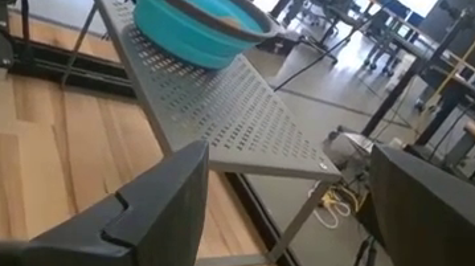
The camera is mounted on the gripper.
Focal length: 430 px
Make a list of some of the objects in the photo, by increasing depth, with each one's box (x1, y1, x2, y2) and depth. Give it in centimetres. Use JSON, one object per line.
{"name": "yellow object", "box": [314, 184, 365, 229], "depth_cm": 267.5}
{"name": "black office chair", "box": [363, 11, 398, 71], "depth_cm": 465.7}

